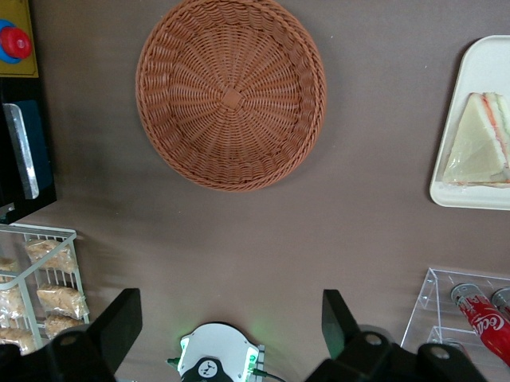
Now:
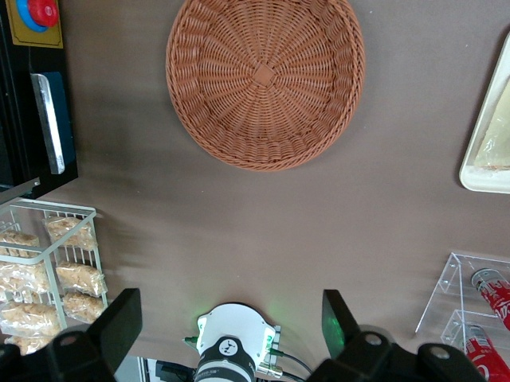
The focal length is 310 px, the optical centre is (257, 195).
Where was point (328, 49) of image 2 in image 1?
[293, 73]
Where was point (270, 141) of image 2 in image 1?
[242, 161]
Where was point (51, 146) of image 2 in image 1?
[25, 172]
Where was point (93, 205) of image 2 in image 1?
[74, 227]
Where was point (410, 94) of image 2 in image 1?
[376, 113]
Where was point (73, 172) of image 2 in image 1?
[51, 195]
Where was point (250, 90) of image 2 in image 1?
[219, 113]
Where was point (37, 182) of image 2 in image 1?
[11, 207]
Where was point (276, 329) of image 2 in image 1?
[259, 348]
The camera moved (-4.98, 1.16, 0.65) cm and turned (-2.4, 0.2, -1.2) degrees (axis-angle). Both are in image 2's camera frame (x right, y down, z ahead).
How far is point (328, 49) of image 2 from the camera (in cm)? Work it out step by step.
Match in image 1: (293, 73)
Lens distortion: small
With the camera's turn undone = (293, 73) rotated by (2.4, -0.2, 1.2) degrees = (295, 59)
Parallax in x = 295 − 328 = -33 px
Pixels from centre = 295 − 257 = 38 px
Depth = (focal length × move right − pixels from centre × move ahead) ÷ parallax = (310 × (-4.98) − 38 × 0.65) ÷ (-33) = (-1543.8 − 24.7) ÷ (-33) = -1568.5 ÷ (-33) = 47.5 cm
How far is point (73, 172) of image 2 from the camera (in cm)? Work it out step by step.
Match in image 1: (51, 195)
Lens distortion: small
With the camera's turn undone = (51, 195) rotated by (2.4, -0.2, 1.2) degrees = (49, 178)
Parallax in x = 49 − 73 = -24 px
Pixels from centre = 49 − 257 = -208 px
Depth = (focal length × move right − pixels from centre × move ahead) ÷ parallax = (310 × (-4.98) − (-208) × 0.65) ÷ (-24) = (-1543.8 − (-135.2)) ÷ (-24) = -1408.6 ÷ (-24) = 58.7 cm
